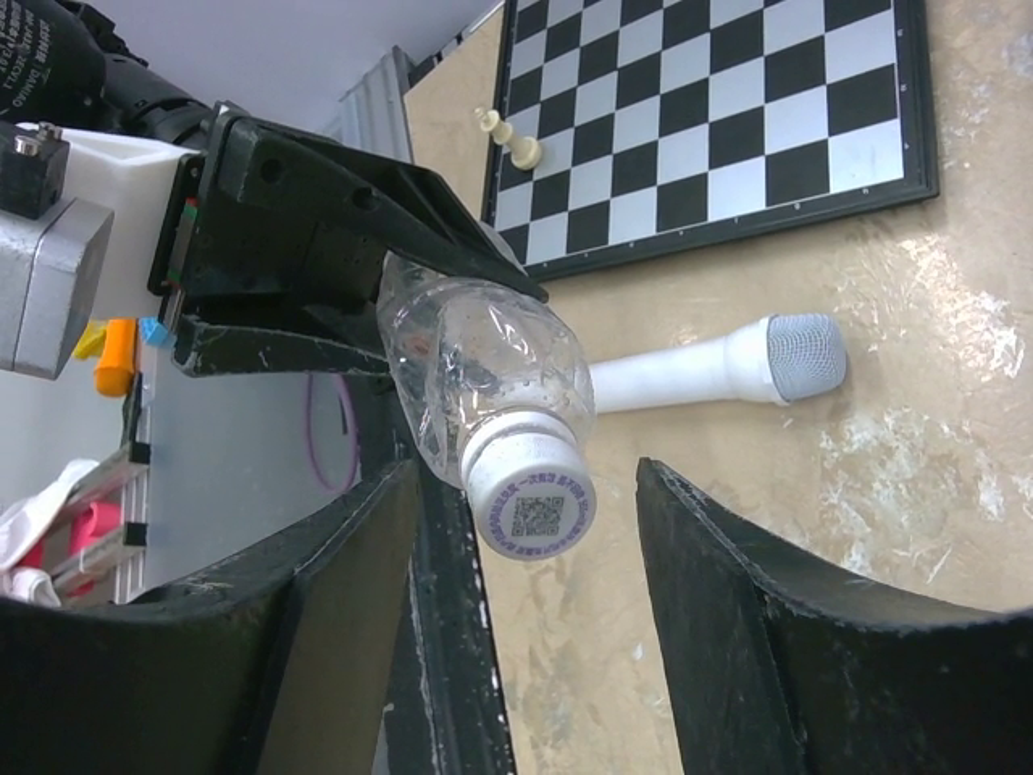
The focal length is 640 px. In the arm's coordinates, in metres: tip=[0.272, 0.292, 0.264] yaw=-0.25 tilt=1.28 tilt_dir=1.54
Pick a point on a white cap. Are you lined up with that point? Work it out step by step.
White cap: pixel (528, 485)
Spot straight below the gripper: (523, 473)
Error right in the picture ~ 0.004 m
Error up in the picture ~ -0.003 m
Picture right, in the arm's axes = (cos(yaw), sin(yaw)) = (cos(-0.25), sin(-0.25)) = (0.969, -0.247)
Picture up, in the arm's axes = (-sin(yaw), cos(yaw)) = (0.247, 0.969)
Move = error right * picture right + error up * picture up = 0.004 * (0.969, -0.247) + (-0.003) * (0.247, 0.969) = (0.003, -0.004) m
Goal = tip + move = (0.272, 0.292) + (0.003, -0.004) = (0.275, 0.288) m
Distance to move = sqrt(0.003**2 + (-0.004)**2) = 0.005 m
Lined up (within 0.02 m)? 0.005 < 0.02, so yes
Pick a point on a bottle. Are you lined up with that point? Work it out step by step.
Bottle: pixel (489, 370)
Spot straight below the gripper: (523, 473)
Error right in the picture ~ -0.018 m
Error up in the picture ~ 0.033 m
Picture right, in the arm's axes = (cos(yaw), sin(yaw)) = (cos(-0.25), sin(-0.25)) = (0.969, -0.247)
Picture up, in the arm's axes = (-sin(yaw), cos(yaw)) = (0.247, 0.969)
Move = error right * picture right + error up * picture up = -0.018 * (0.969, -0.247) + 0.033 * (0.247, 0.969) = (-0.009, 0.036) m
Goal = tip + move = (0.272, 0.292) + (-0.009, 0.036) = (0.263, 0.328) m
Distance to move = sqrt((-0.009)**2 + 0.036**2) = 0.037 m
Lined up (within 0.02 m)? 0.037 >= 0.02, so no
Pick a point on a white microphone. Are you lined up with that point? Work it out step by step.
White microphone: pixel (783, 359)
Spot straight below the gripper: (523, 473)
Error right in the picture ~ 0.016 m
Error up in the picture ~ 0.090 m
Picture right, in the arm's axes = (cos(yaw), sin(yaw)) = (cos(-0.25), sin(-0.25)) = (0.969, -0.247)
Picture up, in the arm's axes = (-sin(yaw), cos(yaw)) = (0.247, 0.969)
Move = error right * picture right + error up * picture up = 0.016 * (0.969, -0.247) + 0.090 * (0.247, 0.969) = (0.038, 0.083) m
Goal = tip + move = (0.272, 0.292) + (0.038, 0.083) = (0.310, 0.375) m
Distance to move = sqrt(0.038**2 + 0.083**2) = 0.091 m
Lined up (within 0.02 m)? 0.091 >= 0.02, so no
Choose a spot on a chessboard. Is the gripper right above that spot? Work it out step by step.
Chessboard: pixel (694, 121)
Spot straight below the gripper: (523, 473)
Error right in the picture ~ -0.021 m (as if seen from straight overhead; perspective puts the point's pixel right of the landing spot)
Error up in the picture ~ 0.272 m
Picture right, in the arm's axes = (cos(yaw), sin(yaw)) = (cos(-0.25), sin(-0.25)) = (0.969, -0.247)
Picture up, in the arm's axes = (-sin(yaw), cos(yaw)) = (0.247, 0.969)
Move = error right * picture right + error up * picture up = -0.021 * (0.969, -0.247) + 0.272 * (0.247, 0.969) = (0.047, 0.269) m
Goal = tip + move = (0.272, 0.292) + (0.047, 0.269) = (0.319, 0.561) m
Distance to move = sqrt(0.047**2 + 0.269**2) = 0.273 m
Lined up (within 0.02 m)? 0.273 >= 0.02, so no
